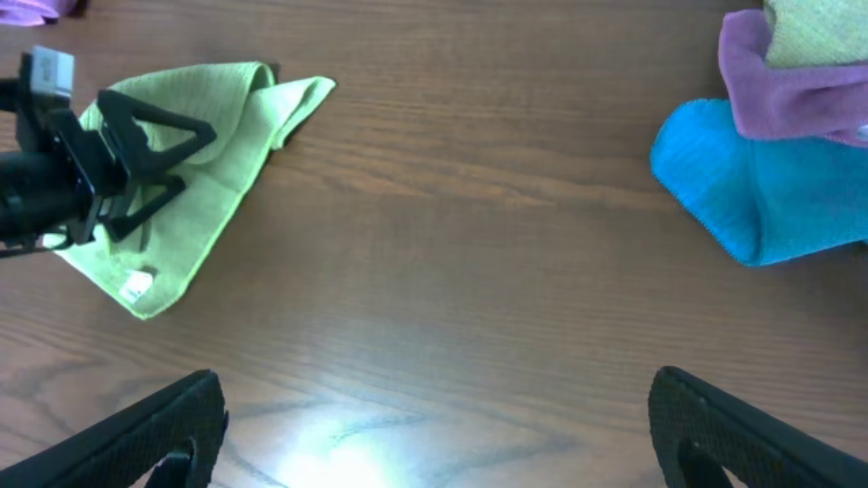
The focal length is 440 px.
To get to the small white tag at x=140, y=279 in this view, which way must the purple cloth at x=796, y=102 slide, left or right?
Left.
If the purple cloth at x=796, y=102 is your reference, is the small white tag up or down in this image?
Down.
